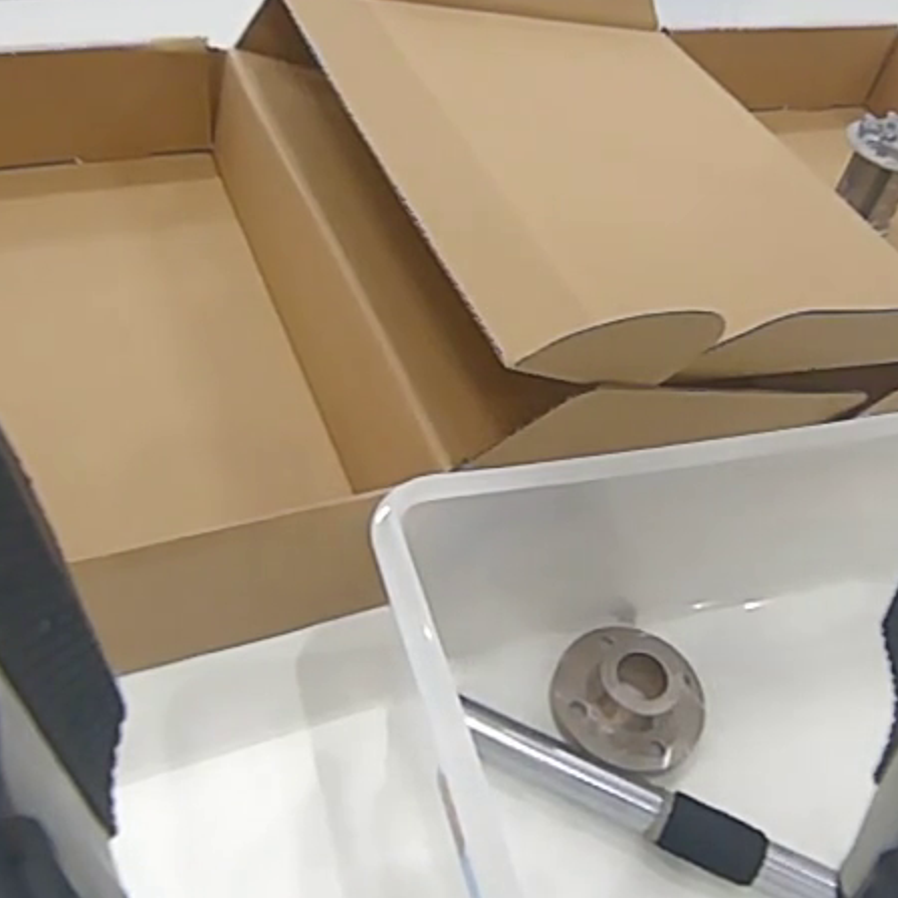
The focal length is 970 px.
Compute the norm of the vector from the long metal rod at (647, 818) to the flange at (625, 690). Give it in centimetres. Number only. 4.4
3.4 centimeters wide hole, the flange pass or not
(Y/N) N
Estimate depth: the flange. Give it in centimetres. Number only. 34.4
